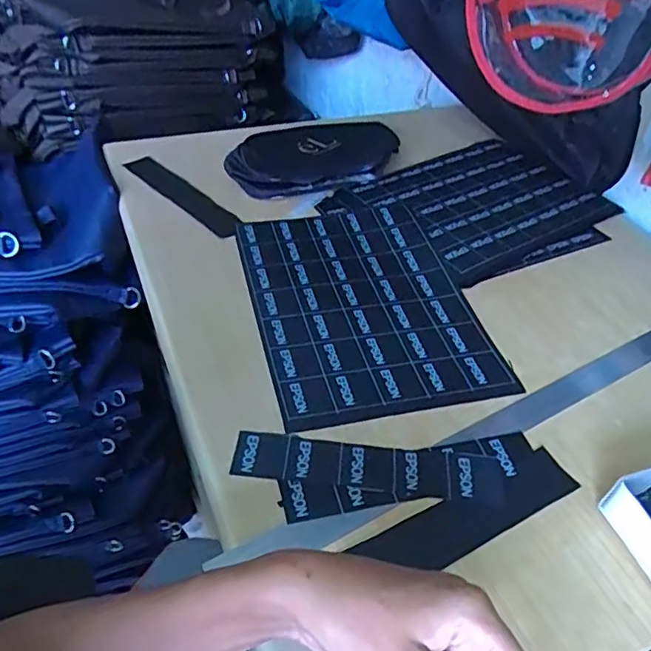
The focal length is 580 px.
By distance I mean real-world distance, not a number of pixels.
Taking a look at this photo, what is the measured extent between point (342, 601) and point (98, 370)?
60.5cm

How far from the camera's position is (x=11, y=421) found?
73.0 centimetres

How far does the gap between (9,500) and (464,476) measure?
2.095 feet

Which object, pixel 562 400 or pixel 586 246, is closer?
pixel 562 400

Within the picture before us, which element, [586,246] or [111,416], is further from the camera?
[111,416]

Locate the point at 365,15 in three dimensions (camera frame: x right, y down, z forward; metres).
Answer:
(0.068, -0.531, 0.995)

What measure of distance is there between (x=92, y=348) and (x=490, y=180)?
56.7cm

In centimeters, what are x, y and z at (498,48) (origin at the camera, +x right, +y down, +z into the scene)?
(19.8, -31.6, 66.3)

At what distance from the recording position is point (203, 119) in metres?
1.057

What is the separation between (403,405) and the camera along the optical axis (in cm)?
47.9

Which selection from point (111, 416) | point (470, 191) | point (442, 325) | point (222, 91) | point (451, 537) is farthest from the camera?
point (222, 91)

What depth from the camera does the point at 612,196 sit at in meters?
0.754

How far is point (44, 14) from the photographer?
90.9cm

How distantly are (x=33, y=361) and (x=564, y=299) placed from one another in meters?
0.603

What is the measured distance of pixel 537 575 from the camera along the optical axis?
1.233ft

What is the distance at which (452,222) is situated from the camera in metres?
0.674

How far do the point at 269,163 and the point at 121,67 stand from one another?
414 millimetres

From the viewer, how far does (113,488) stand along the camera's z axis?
0.865m

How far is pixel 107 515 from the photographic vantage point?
0.822 m

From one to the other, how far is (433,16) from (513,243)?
0.279 m

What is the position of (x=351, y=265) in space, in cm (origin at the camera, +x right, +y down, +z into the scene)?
(2.8, -6.3, 61.1)

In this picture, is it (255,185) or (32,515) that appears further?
(32,515)

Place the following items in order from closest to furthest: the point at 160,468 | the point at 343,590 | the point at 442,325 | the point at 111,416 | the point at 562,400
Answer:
the point at 343,590
the point at 562,400
the point at 442,325
the point at 111,416
the point at 160,468
